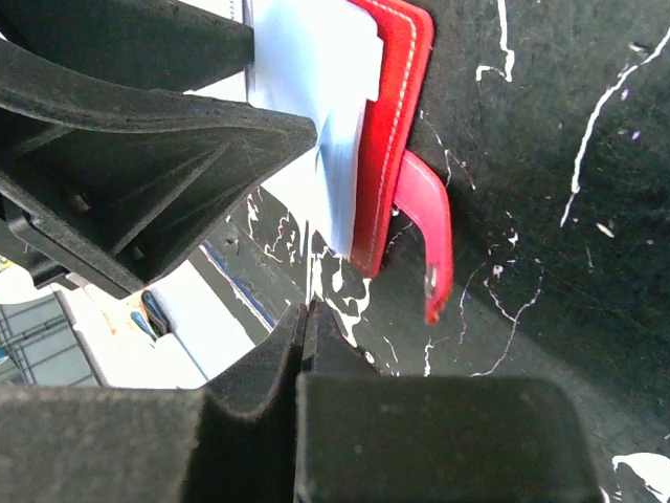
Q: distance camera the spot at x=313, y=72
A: 15.7 cm
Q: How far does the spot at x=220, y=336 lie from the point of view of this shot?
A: 47.7 cm
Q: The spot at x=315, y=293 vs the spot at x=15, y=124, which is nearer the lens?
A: the spot at x=15, y=124
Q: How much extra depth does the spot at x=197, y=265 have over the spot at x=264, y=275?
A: 11.9 cm
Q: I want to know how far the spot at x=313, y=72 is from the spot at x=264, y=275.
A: 16.7 cm
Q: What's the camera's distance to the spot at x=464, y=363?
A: 17.1 cm
